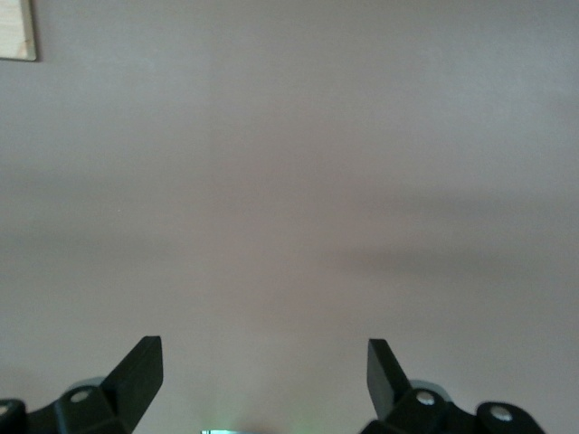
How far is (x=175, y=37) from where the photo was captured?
46.4 centimetres

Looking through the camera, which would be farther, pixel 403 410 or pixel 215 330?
pixel 215 330

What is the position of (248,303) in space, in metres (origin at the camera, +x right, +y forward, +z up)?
(-0.071, 0.575, -0.140)

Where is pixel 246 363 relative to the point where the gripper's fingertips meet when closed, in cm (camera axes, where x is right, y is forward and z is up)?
(-6.8, 44.6, -19.5)

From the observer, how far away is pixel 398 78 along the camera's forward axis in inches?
18.68

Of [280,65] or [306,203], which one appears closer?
[280,65]

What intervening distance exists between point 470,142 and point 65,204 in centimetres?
61.0

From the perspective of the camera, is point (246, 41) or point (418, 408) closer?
point (418, 408)

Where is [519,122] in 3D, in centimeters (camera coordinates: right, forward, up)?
(32.1, 48.8, 13.5)

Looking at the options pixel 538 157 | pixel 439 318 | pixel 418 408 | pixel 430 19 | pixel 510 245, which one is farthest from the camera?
pixel 439 318

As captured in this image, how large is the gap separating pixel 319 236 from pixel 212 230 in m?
0.166

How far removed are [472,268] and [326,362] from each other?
290mm

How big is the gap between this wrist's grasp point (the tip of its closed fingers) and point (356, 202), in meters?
0.386

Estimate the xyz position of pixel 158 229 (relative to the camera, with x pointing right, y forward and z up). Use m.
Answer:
(-0.206, 0.541, -0.017)

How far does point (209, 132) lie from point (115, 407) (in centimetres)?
43.1

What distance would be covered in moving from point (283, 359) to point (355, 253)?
228mm

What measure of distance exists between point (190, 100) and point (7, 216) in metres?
0.345

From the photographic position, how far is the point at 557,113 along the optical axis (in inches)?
19.08

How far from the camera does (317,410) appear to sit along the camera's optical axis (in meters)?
0.637

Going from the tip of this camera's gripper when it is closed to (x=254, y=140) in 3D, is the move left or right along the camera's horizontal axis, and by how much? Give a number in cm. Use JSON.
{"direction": "left", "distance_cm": 4.2}

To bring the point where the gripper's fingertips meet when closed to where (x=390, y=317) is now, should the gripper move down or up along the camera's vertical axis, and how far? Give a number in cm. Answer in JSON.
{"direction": "down", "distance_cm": 10.5}

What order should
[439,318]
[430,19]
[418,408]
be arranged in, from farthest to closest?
[439,318]
[430,19]
[418,408]

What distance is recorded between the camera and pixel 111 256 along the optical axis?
1.822ft

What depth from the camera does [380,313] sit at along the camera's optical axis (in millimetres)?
577

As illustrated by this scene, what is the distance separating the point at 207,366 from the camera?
61.2 cm

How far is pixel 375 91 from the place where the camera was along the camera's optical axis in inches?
18.89

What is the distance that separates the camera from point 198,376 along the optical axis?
619 millimetres
